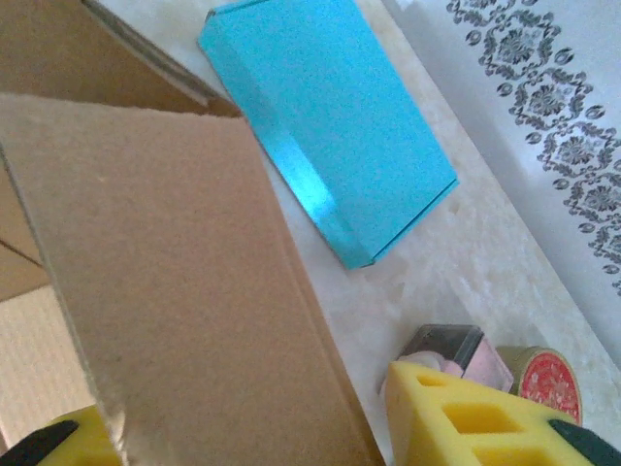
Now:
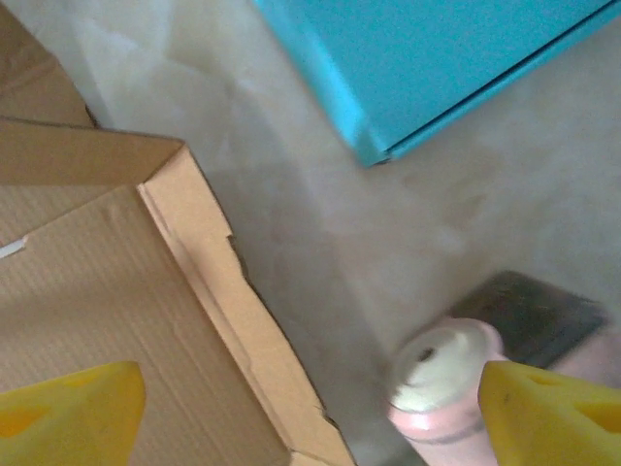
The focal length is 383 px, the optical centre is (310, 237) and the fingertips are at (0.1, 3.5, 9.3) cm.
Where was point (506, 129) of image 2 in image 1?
[408, 246]
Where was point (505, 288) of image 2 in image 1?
[428, 333]
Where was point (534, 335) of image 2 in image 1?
[453, 354]
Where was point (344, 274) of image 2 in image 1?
[344, 337]
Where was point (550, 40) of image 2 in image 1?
[426, 206]
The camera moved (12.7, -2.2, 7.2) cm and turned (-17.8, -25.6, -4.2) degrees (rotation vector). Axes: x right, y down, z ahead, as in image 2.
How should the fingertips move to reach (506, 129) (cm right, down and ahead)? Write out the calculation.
Match in image 1: (408, 246)
Lens distortion: small
With the camera's turn undone = (408, 246) rotated by (17.8, 25.6, 4.2) degrees = (647, 125)
Parallax in x = 647 - 506 = 141 px
Pixels from centre = 647 - 310 = 337 px
Depth = (focal length × move right - pixels from centre × move ahead) / parallax = (383 × 12.7 - 337 × 7.2) / 141 = (4864.1 - 2426.4) / 141 = 2437.7 / 141 = 17.3 cm
Right of the camera = (x - centre x) × depth / focal length = (506 - 310) × 17.3 / 383 = 8.9 cm
Down from the camera = (y - centre y) × depth / focal length = (129 - 237) × 17.3 / 383 = -4.9 cm
Offset = (right, down, depth) - fingertips = (8.9, -4.9, 17.3) - (0.1, 3.5, 9.3) = (8.8, -8.4, 8.0) cm
Between the fingers? no
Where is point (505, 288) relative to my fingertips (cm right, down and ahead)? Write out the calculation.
Match in image 1: (428, 333)
Lens distortion: small
With the camera's turn undone = (428, 333) rotated by (17.8, 25.6, 4.2) degrees = (649, 238)
Parallax in x = 649 - 505 = 144 px
Pixels from centre = 649 - 310 = 339 px
Depth = (focal length × move right - pixels from centre × move ahead) / parallax = (383 × 12.7 - 339 × 7.2) / 144 = (4864.1 - 2440.8) / 144 = 2423.3 / 144 = 16.8 cm
Right of the camera = (x - centre x) × depth / focal length = (505 - 310) × 16.8 / 383 = 8.6 cm
Down from the camera = (y - centre y) × depth / focal length = (288 - 237) × 16.8 / 383 = 2.2 cm
Offset = (right, down, depth) - fingertips = (8.6, 2.2, 16.8) - (0.1, 3.5, 9.3) = (8.5, -1.3, 7.5) cm
Between the fingers? no
